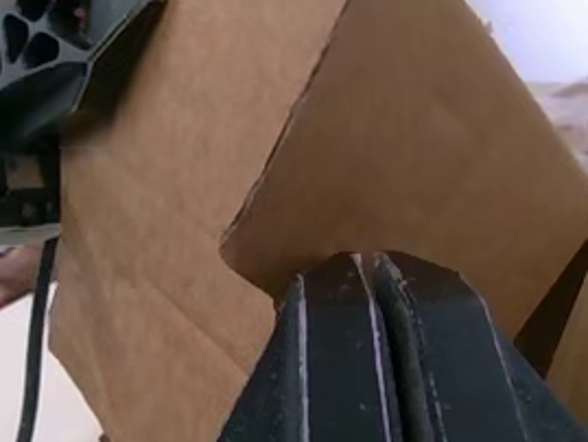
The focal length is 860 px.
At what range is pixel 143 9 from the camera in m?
0.120

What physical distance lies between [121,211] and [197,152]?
2.8 centimetres

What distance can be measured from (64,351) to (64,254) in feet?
0.061

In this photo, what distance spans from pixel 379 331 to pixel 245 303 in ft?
0.116

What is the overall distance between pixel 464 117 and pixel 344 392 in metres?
0.055

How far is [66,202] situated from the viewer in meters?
0.159

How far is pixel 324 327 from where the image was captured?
74 mm

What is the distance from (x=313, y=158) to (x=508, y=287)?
40mm

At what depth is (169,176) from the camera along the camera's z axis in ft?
0.398

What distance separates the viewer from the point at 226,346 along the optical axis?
0.112 m

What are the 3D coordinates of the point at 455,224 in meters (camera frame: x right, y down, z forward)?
(0.022, 0.001, 0.117)

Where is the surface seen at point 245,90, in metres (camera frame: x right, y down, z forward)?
(-0.006, -0.015, 0.104)

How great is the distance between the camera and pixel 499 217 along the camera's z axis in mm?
120

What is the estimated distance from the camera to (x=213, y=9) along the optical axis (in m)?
0.110

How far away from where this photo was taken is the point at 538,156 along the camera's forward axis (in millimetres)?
121

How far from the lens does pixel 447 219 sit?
0.381 ft

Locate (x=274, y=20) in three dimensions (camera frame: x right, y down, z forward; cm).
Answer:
(-0.2, -2.3, 9.9)
